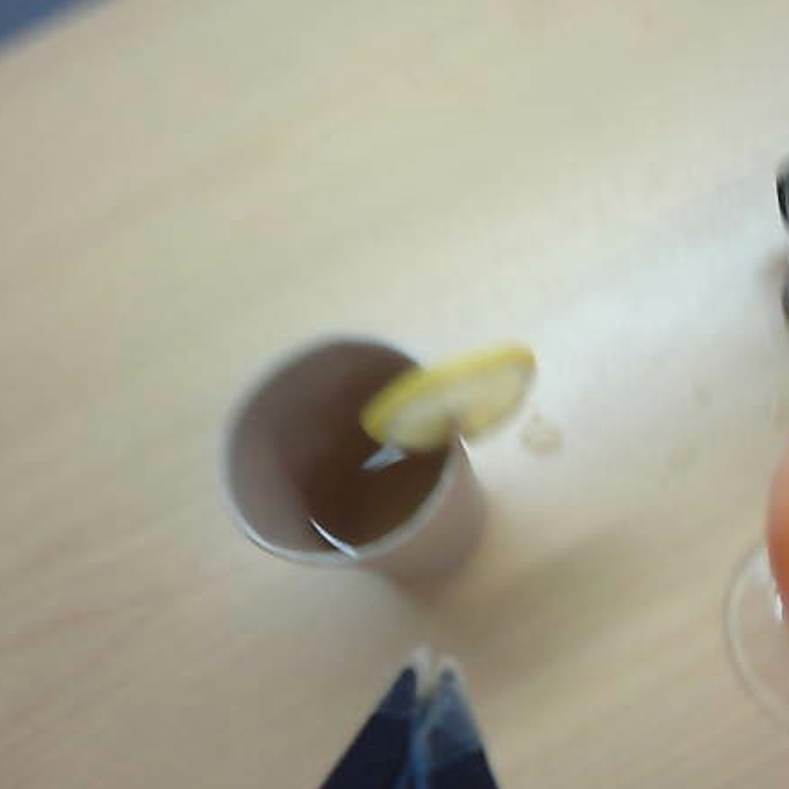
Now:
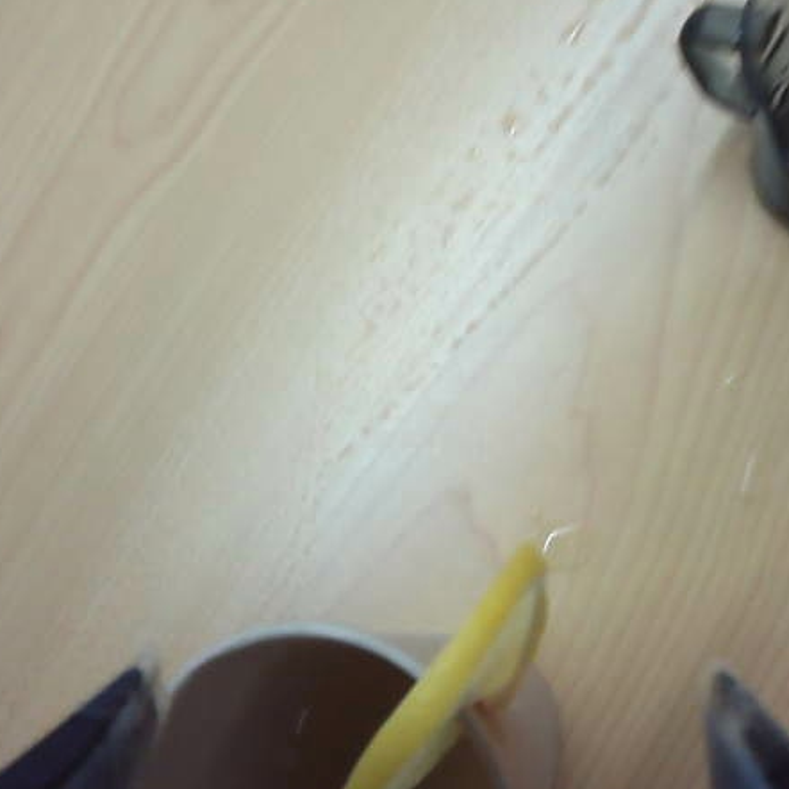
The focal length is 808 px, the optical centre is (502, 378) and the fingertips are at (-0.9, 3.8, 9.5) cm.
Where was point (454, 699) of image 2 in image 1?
[450, 387]
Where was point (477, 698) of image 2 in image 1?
[462, 414]
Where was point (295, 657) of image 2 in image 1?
[373, 375]
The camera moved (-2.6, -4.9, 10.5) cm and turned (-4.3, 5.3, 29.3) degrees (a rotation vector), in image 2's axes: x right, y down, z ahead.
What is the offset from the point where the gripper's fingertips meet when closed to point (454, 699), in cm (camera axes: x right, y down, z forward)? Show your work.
In image 1: (450, 387)
Lens distortion: small
With the camera's turn undone = (450, 387) rotated by (4.3, -5.3, -29.3) degrees = (373, 372)
Shift in y = 372 - 699 = -327 px
Pixels from centre = 372 - 378 = -6 px
Depth = (focal length * move down - pixels from centre * move ahead) / shift = (808 * (-4.9) - (-6) * 10.5) / (-327) = (-3959.2 - (-63)) / (-327) = -3896.2 / (-327) = 11.9 cm
Right of the camera = (x - centre x) * depth / focal length = (454 - 502) * 11.9 / 808 = -0.7 cm
Down from the camera = (y - centre y) * depth / focal length = (699 - 378) * 11.9 / 808 = 4.7 cm
From the fingertips = (right, down, depth) - fingertips = (-0.7, 4.7, 11.9) - (-0.9, 3.8, 9.5) = (0.2, 0.9, 2.4) cm
Would the fingertips close on that exact spot? no
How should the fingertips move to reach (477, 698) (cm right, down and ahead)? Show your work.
In image 1: (462, 414)
Lens distortion: small
With the camera's turn undone = (462, 414) rotated by (4.3, -5.3, -29.3) degrees = (398, 390)
Shift in y = 390 - 698 = -308 px
Pixels from centre = 390 - 378 = 12 px
Depth = (focal length * move down - pixels from centre * move ahead) / shift = (808 * (-4.9) - 12 * 10.5) / (-308) = (-3959.2 - 126) / (-308) = -4085.2 / (-308) = 13.3 cm
Right of the camera = (x - centre x) * depth / focal length = (477 - 502) * 13.3 / 808 = -0.4 cm
Down from the camera = (y - centre y) * depth / focal length = (698 - 378) * 13.3 / 808 = 5.3 cm
From the fingertips = (right, down, depth) - fingertips = (-0.4, 5.3, 13.3) - (-0.9, 3.8, 9.5) = (0.5, 1.5, 3.8) cm
Would the fingertips close on that exact spot? no
